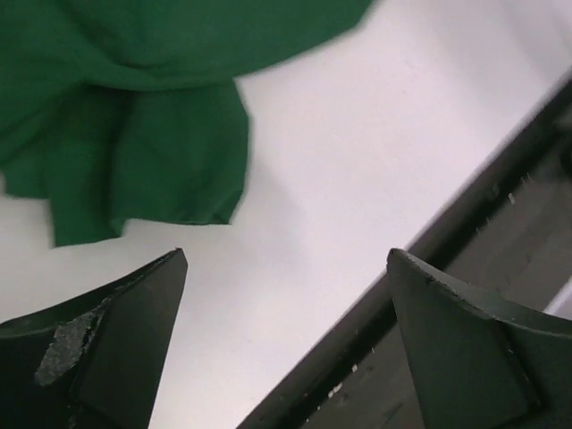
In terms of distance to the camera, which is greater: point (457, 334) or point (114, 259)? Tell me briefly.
That's point (114, 259).
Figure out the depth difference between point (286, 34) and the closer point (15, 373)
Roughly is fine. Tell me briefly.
Around 18 centimetres, I think.
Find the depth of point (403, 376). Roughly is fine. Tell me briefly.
It's 30 centimetres away.
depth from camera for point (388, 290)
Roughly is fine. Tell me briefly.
Close to 29 centimetres.
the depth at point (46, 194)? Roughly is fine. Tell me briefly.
About 20 centimetres.
